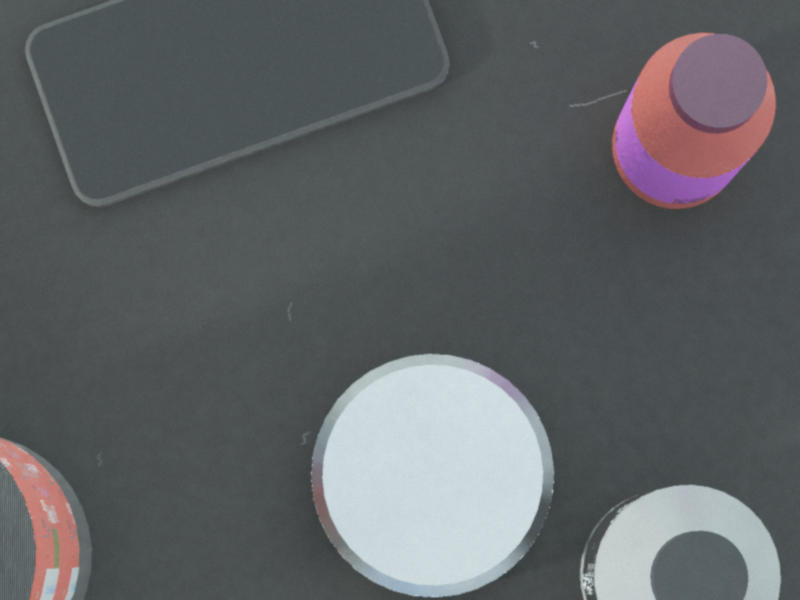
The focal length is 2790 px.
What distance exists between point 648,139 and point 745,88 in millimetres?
51

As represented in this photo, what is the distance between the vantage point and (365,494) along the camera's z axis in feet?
3.195

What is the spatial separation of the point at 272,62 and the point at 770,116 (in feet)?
0.643

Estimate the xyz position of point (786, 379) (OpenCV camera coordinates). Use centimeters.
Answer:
(14.0, 2.9, 101.3)

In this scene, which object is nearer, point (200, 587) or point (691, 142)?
point (691, 142)

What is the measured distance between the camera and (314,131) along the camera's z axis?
101.8 cm

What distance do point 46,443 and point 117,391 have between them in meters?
0.032

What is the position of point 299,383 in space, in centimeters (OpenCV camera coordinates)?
(-3.6, 3.0, 101.3)

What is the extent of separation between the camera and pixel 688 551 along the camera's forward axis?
88.3 centimetres

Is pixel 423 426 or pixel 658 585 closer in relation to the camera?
pixel 658 585

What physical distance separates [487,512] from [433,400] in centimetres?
4.3

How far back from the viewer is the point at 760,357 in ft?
3.325

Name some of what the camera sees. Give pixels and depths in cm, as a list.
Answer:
- phone (218, 80): 101.4 cm
- bottle (693, 119): 87.9 cm

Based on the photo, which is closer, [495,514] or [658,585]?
[658,585]

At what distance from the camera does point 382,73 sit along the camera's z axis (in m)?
1.014

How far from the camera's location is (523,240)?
1017 mm

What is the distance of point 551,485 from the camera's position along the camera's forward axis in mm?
978

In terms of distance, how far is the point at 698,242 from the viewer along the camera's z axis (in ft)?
3.337
